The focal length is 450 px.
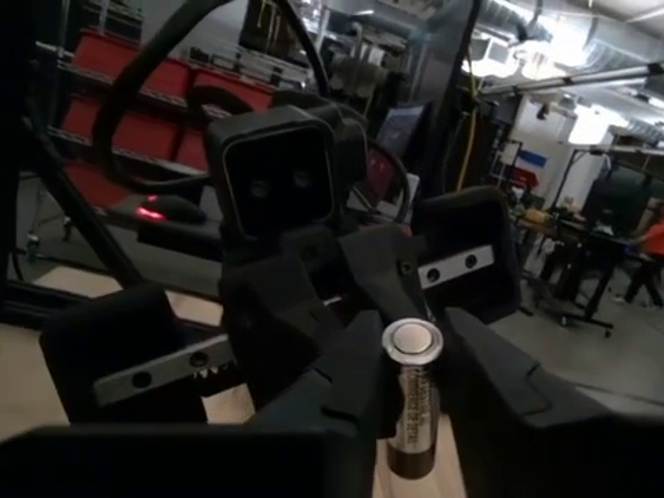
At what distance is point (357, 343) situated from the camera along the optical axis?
3.35 inches

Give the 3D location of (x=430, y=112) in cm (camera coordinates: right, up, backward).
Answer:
(20.0, 27.4, -89.8)

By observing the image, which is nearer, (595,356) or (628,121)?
(595,356)

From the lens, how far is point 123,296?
161mm

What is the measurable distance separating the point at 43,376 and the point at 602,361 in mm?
3865

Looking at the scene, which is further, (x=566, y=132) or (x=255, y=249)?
(x=566, y=132)

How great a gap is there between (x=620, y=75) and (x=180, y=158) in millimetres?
3914

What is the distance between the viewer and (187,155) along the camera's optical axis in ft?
7.762

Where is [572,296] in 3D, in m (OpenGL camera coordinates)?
(2.327, -0.464, -4.228)

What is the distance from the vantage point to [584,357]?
3.384 metres

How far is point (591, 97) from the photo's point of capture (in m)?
4.641

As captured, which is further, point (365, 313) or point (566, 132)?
point (566, 132)

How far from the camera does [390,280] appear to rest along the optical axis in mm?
159

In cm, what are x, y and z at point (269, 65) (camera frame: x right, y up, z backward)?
(-59.0, 173.3, -430.6)

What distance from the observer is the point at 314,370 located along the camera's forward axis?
0.247 ft

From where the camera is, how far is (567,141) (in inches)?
186.50

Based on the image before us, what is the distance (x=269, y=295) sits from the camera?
15.1cm

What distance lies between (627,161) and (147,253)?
5.255 meters

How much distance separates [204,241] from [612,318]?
16.187ft

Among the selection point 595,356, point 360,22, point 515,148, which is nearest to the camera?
point 595,356

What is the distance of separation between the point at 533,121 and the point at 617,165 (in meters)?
1.002

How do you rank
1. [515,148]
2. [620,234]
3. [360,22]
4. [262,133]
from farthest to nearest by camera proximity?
[515,148]
[360,22]
[620,234]
[262,133]

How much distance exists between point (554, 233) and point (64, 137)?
12.940ft
